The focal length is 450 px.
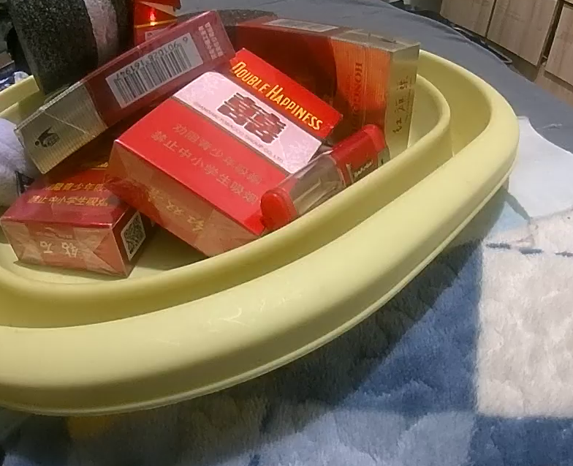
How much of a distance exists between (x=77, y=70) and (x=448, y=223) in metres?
0.188

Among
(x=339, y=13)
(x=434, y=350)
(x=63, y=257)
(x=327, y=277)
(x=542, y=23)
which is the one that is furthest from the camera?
(x=542, y=23)

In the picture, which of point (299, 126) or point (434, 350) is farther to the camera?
point (299, 126)

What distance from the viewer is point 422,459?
111 millimetres

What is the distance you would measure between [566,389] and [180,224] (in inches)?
5.72

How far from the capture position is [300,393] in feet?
0.429

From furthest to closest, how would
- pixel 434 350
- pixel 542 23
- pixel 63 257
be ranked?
pixel 542 23, pixel 63 257, pixel 434 350

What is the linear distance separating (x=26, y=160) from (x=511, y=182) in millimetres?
226

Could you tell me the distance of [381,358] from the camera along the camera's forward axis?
13.8 centimetres

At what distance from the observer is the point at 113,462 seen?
11.5 cm

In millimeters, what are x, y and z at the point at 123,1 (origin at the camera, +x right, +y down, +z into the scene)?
(-82, -120, 200)

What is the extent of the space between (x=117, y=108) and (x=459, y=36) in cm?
35.7

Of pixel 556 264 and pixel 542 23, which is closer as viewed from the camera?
pixel 556 264

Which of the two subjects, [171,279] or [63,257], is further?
[63,257]

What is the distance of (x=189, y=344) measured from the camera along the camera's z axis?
0.096 metres

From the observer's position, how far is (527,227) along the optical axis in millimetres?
182

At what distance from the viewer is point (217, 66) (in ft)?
0.637

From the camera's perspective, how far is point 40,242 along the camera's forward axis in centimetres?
17.2

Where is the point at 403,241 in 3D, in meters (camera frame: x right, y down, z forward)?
(0.033, 0.002, 0.127)

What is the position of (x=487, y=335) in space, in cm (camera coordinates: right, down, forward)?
(6.7, 3.2, 14.1)

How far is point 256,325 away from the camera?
101 mm

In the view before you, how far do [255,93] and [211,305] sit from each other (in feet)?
0.389

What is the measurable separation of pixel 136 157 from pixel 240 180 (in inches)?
1.52
